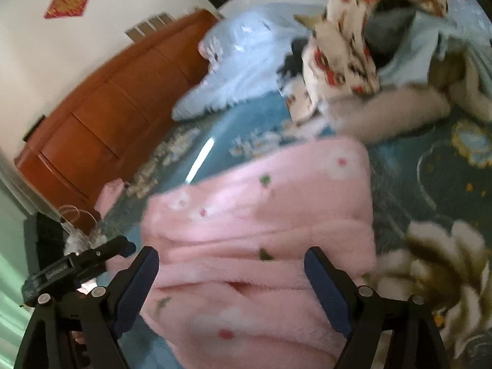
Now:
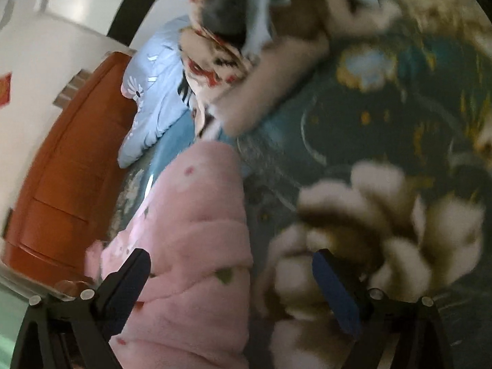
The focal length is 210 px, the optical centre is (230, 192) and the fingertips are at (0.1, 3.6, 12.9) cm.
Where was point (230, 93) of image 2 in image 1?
[348, 101]
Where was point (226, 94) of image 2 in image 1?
[343, 100]
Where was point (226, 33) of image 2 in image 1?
[375, 49]
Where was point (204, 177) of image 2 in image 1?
[358, 175]
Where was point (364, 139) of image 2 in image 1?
[465, 203]
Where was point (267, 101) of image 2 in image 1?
[395, 129]
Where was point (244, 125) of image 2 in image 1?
[365, 138]
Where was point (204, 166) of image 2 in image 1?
[356, 164]
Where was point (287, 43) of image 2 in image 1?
[431, 91]
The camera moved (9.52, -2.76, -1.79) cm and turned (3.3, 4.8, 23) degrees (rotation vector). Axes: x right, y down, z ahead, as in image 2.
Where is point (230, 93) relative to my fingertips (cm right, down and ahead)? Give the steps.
Same point in image 1: (348, 101)
Lens distortion: too large to triangulate
Estimated depth ≈ 29.9 cm
Right of the camera ≈ 0.0 cm
Down from the camera ≈ -15.4 cm
From the fingertips = (right, down, depth) - fingertips = (0.0, -15.4, 29.9) - (0.1, 3.6, 12.9) = (-0.1, -19.0, 17.0) cm
Would the fingertips close on that exact spot? no
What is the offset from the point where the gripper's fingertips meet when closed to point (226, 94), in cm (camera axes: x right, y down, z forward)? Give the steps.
Same point in image 1: (343, 100)
Lens distortion: too large to triangulate
Estimated depth ≈ 30.5 cm
Right of the camera ≈ -0.6 cm
Down from the camera ≈ -15.5 cm
From the fingertips = (right, down, depth) - fingertips = (-0.6, -15.5, 30.5) - (0.1, 3.6, 12.9) = (-0.7, -19.1, 17.6) cm
Would the fingertips close on that exact spot? no
